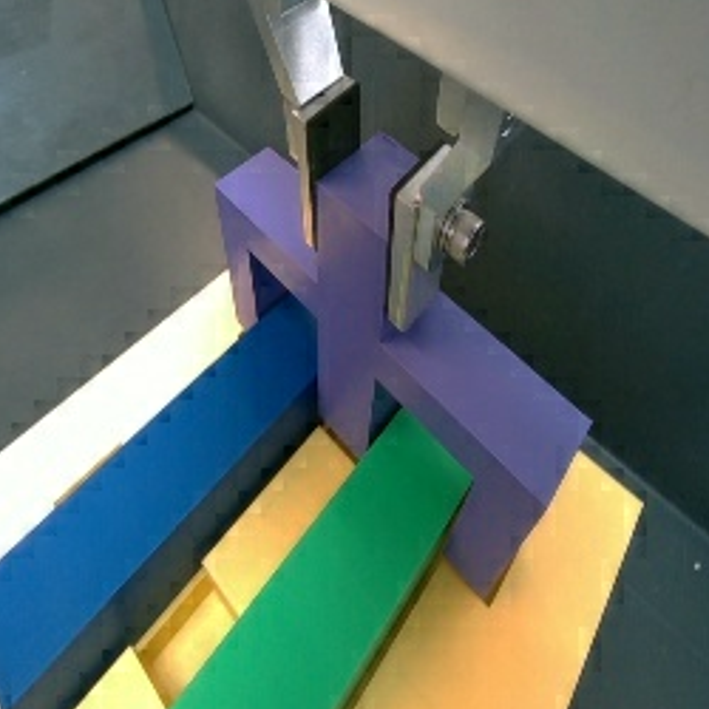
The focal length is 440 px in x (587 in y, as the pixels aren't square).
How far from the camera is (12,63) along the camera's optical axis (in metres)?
0.366

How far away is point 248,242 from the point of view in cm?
18.6

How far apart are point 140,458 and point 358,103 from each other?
127 millimetres

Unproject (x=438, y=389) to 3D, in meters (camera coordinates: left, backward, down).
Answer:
(-0.026, -0.140, 0.008)

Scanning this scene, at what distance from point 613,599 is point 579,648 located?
8.2 cm

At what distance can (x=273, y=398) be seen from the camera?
18.8 centimetres

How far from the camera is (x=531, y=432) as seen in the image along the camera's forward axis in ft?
0.442

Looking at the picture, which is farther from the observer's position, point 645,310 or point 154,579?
point 645,310

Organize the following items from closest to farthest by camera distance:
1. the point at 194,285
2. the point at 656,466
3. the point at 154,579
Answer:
the point at 154,579
the point at 656,466
the point at 194,285

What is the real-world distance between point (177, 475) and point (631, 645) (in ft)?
0.752

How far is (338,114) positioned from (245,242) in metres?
0.075

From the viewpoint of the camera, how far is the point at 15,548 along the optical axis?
0.492ft

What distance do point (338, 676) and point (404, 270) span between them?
3.79 inches

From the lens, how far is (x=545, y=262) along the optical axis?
274 millimetres

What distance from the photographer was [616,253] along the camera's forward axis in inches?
9.70

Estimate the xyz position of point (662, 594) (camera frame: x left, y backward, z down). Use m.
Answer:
(-0.165, -0.239, 0.097)

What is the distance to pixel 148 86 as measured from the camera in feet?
1.396

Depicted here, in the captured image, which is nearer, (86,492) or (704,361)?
(86,492)

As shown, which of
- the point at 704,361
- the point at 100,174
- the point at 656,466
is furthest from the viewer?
the point at 100,174

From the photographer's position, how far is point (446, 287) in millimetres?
328

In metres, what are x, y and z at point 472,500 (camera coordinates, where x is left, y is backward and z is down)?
(-0.040, -0.150, 0.037)

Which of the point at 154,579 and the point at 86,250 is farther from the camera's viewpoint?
the point at 86,250

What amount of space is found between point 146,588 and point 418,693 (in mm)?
104
